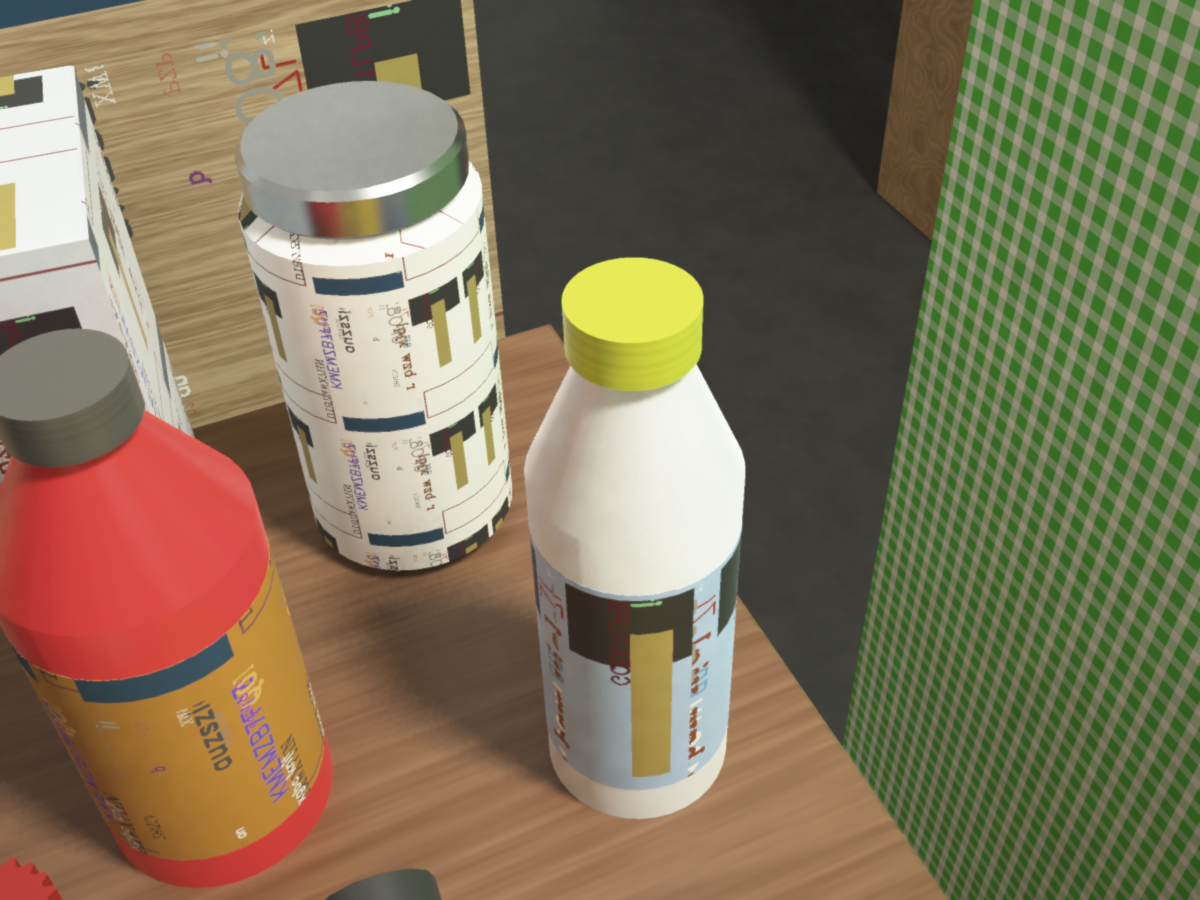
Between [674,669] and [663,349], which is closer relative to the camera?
[663,349]

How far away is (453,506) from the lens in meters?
0.420

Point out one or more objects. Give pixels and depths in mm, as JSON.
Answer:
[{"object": "bottle", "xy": [635, 545], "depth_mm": 292}]

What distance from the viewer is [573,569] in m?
0.304

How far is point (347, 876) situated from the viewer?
0.359 meters

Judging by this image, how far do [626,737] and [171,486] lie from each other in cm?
13.4

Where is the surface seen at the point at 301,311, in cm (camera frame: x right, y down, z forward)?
(-8.3, -3.9, 36.3)

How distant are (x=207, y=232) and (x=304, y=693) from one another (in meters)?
0.273

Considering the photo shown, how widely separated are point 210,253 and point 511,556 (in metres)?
0.218

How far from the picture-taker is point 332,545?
44.0cm

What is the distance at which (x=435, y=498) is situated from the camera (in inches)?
16.28

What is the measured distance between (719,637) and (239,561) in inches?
4.69

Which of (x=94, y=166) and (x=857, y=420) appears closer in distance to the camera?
(x=94, y=166)

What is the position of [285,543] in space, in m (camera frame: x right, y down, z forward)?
(-0.109, 0.032, 0.451)

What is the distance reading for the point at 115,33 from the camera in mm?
488

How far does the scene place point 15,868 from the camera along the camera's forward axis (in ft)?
1.147

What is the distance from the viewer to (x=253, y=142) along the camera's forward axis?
35.8 cm

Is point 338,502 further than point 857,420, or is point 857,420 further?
point 857,420
